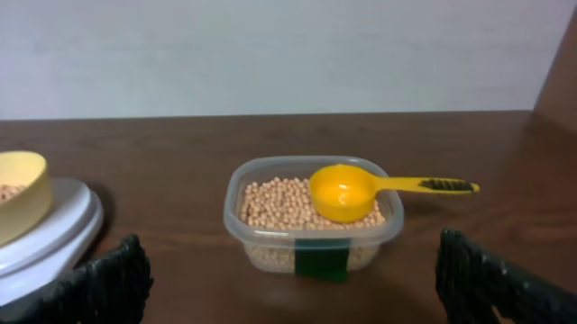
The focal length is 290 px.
- Distance from the end of the fingers to the bright yellow scoop, please. (in centimeters)
- 21.1 centimeters
- I need to line up with the container at pixel [273, 246]. How far sideways? (in centimeters)
- Left: 1.0 centimeters
- Tell me if the pale-yellow bowl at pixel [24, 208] is further right than the fingers.
- No
